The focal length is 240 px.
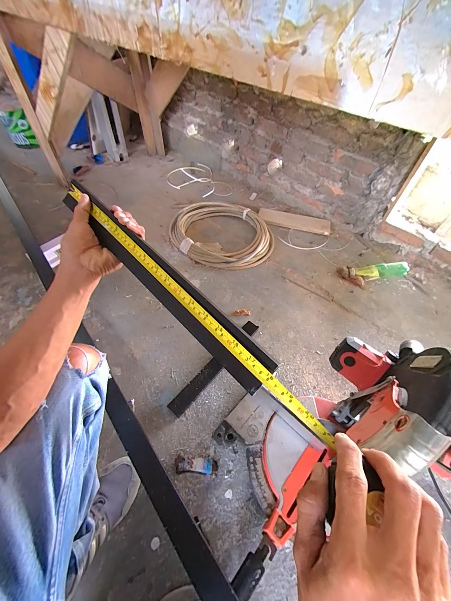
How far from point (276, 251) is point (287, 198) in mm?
407

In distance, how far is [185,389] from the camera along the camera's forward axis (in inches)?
27.48

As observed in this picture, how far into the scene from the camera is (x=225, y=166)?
1445mm

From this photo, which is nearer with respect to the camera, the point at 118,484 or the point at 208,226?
the point at 118,484

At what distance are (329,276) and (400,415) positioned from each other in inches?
30.18

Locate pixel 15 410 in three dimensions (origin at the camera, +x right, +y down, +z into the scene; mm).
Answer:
(-270, 142, 315)

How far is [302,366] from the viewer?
2.552 ft

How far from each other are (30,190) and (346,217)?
1.581m

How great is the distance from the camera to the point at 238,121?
1.230 m

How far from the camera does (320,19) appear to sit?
0.294 metres

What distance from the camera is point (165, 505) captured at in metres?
0.448

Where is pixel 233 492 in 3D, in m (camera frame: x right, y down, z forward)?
(0.019, 0.451, 0.576)

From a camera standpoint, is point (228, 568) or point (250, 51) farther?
point (228, 568)

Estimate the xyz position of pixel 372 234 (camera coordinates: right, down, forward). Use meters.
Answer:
(0.688, -0.309, 1.144)

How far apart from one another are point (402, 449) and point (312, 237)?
1010 mm

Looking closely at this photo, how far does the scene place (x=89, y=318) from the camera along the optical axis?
0.827 metres

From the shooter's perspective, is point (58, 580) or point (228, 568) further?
point (228, 568)

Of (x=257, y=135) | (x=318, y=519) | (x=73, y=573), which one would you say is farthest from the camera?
(x=257, y=135)

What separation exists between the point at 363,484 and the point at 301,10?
0.502 metres

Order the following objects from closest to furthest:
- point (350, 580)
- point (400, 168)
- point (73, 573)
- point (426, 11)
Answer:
1. point (350, 580)
2. point (426, 11)
3. point (73, 573)
4. point (400, 168)

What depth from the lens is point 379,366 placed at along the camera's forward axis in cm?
54.1

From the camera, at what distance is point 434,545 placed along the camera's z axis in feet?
0.523

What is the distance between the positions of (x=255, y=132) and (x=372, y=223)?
2.321 ft
